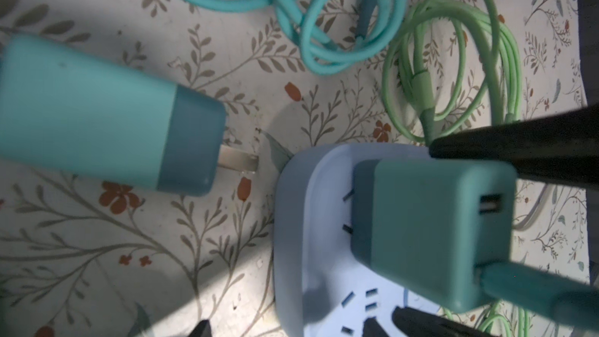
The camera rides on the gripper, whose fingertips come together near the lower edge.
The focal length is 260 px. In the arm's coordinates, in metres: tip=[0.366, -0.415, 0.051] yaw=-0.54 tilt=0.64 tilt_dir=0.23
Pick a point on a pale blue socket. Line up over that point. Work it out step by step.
Pale blue socket: at (315, 275)
Going straight down, the gripper lands at: (251, 298)
Gap right in the picture ≈ 0.016 m
Gap up in the picture ≈ 0.018 m
Picture right, in the arm's axes = (cos(yaw), sin(yaw)) = (cos(-0.54), sin(-0.54)) = (0.858, -0.514)
Picture up, in the arm's axes = (-sin(yaw), cos(yaw)) = (0.514, 0.858)
Move = gap right × picture right + gap up × picture up = 0.016 × (0.858, -0.514) + 0.018 × (0.514, 0.858) = (0.023, 0.007) m
Goal = tip + move = (0.366, -0.415) + (0.023, 0.007) = (0.389, -0.408) m
Length of the move = √(0.023² + 0.007²) = 0.024 m
Lined up before the move (within 0.02 m)? 0.024 ≥ 0.02, so no
